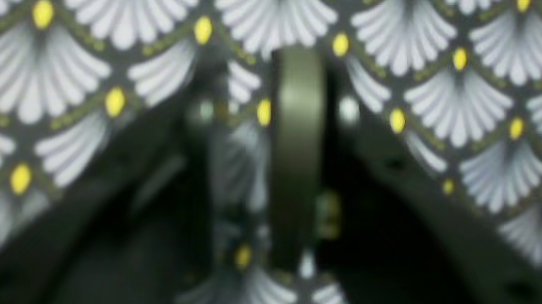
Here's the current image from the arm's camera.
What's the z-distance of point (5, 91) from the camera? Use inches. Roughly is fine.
~5 inches.
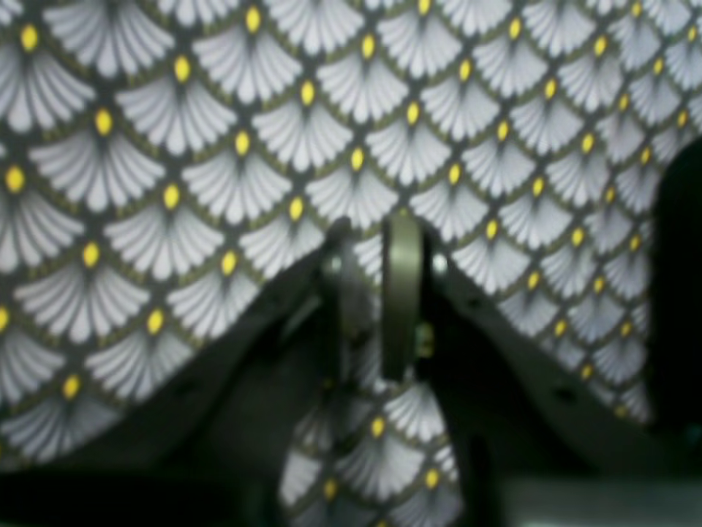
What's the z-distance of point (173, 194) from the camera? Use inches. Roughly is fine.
~5 inches.
